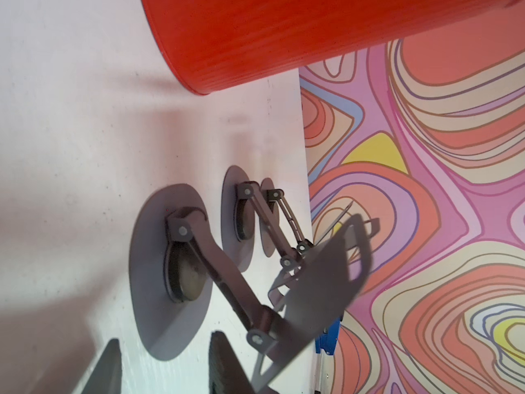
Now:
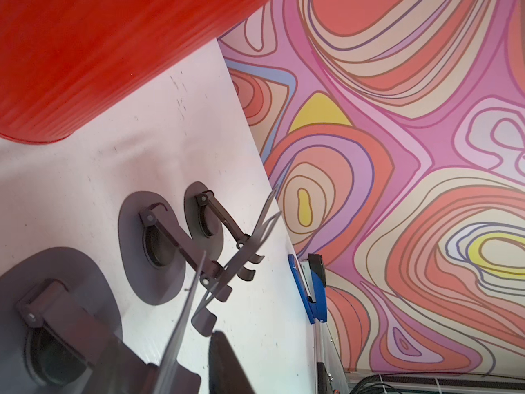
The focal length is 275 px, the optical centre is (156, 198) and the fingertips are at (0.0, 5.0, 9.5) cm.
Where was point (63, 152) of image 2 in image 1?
[202, 106]
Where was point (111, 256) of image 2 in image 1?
[215, 213]
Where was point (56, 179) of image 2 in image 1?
[196, 127]
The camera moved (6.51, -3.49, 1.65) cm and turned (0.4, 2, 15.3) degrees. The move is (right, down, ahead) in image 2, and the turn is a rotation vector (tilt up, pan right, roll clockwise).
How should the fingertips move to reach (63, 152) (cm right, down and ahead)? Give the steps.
Same point in image 1: (202, 106)
Lens distortion: small
Without the rotation = (202, 106) rotated by (-0.4, -2, -15.3) degrees = (167, 101)
Shift in x = 167 - 63 = 104 px
Pixels from centre = 167 - 156 = 11 px
Depth = (focal length · move right - pixels from centre · move ahead) / shift = (275 · 6.51 - 11 · 1.65) / 104 = (1790.25 - 18.15) / 104 = 1772.1 / 104 = 17.0 cm
Right of the camera ≈ -5.7 cm
Down from the camera ≈ -2.7 cm
Offset = (right, down, depth) - fingertips = (-5.7, -2.7, 17.0) - (0.0, 5.0, 9.5) = (-5.7, -7.7, 7.5) cm
Between the fingers? no
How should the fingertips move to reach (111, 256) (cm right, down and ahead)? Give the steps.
Same point in image 1: (215, 213)
Lens distortion: small
Without the rotation = (215, 213) rotated by (-0.4, -2, -15.3) degrees = (207, 200)
Shift in x = 207 - 111 = 96 px
Pixels from centre = 207 - 156 = 51 px
Depth = (focal length · move right - pixels from centre · move ahead) / shift = (275 · 6.51 - 51 · 1.65) / 96 = (1790.25 - 84.15) / 96 = 1706.1 / 96 = 17.8 cm
Right of the camera ≈ -2.9 cm
Down from the camera ≈ 3.5 cm
Offset = (right, down, depth) - fingertips = (-2.9, 3.5, 17.8) - (0.0, 5.0, 9.5) = (-2.9, -1.5, 8.3) cm
Between the fingers? no
